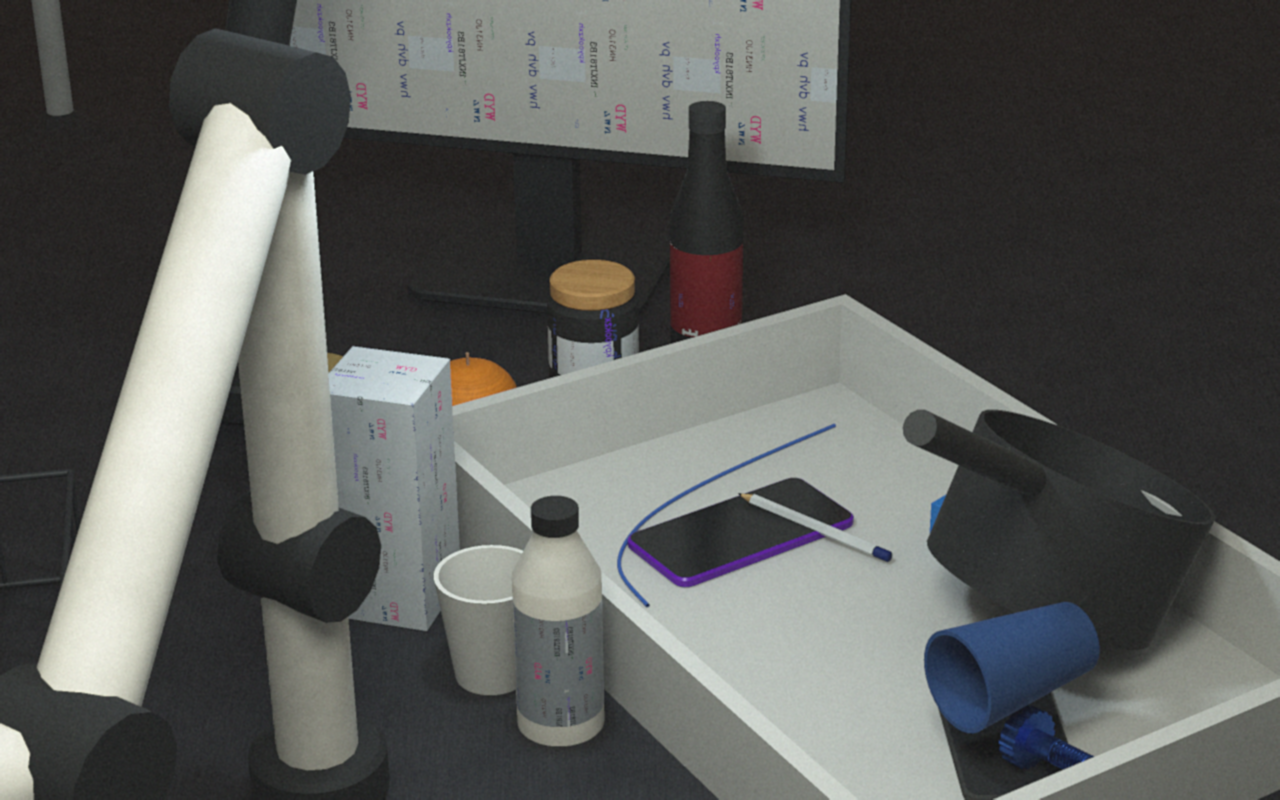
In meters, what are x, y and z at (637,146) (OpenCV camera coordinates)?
(-0.002, -0.223, 2.047)

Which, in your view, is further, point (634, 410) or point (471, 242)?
point (471, 242)

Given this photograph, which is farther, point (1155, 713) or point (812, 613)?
point (812, 613)

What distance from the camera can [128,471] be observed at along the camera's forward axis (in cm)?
110.2

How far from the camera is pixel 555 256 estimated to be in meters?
2.13

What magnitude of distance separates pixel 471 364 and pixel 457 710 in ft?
1.19

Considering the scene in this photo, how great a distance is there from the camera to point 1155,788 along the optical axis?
1.38 m

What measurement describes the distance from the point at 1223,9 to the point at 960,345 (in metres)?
0.98

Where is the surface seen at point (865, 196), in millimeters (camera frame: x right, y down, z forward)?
(221, -200, 2282)

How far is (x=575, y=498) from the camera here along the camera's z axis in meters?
1.76

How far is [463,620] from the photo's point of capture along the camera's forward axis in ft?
4.96

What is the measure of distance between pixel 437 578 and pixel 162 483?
1.443 feet

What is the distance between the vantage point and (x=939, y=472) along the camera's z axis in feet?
5.89

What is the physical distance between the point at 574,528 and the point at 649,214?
849 millimetres

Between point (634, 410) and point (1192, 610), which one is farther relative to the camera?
point (634, 410)

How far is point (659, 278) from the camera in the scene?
2.10 metres

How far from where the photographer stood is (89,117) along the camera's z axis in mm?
2491
